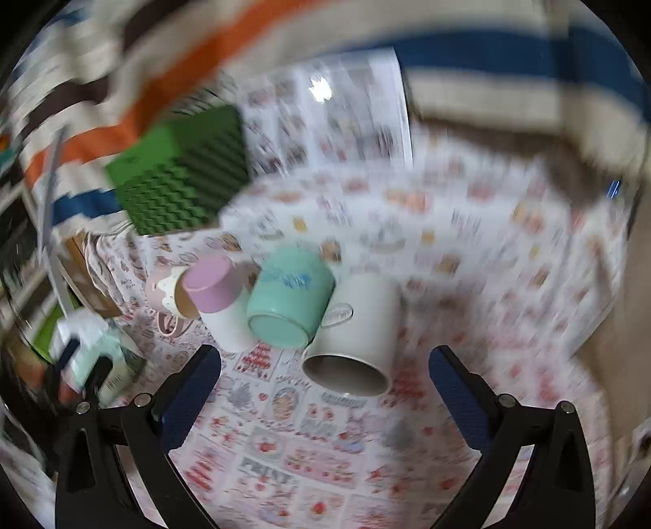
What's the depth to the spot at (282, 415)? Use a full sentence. The range from the camera to the spot at (282, 415) is 22.6 cm.
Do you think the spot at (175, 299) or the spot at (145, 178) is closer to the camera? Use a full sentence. The spot at (175, 299) and the spot at (145, 178) differ in depth, and the closer of them is the spot at (145, 178).
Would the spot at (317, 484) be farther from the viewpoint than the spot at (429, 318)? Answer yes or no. no
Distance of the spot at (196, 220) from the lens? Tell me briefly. The spot at (196, 220) is at a depth of 26.9 cm.
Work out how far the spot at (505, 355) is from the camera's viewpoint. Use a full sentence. From the viewpoint of this photo, the spot at (505, 355) is 22.2 cm away.
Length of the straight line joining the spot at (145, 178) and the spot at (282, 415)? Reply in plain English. Straight-line distance, the spot at (145, 178) to the spot at (282, 415): 32.0 cm.
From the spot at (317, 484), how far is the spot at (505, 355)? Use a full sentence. From the spot at (317, 484) to the spot at (505, 355) it is 24.1 cm.
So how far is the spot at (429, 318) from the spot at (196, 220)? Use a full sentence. The distance of the spot at (429, 318) from the spot at (196, 220) is about 31.0 cm.
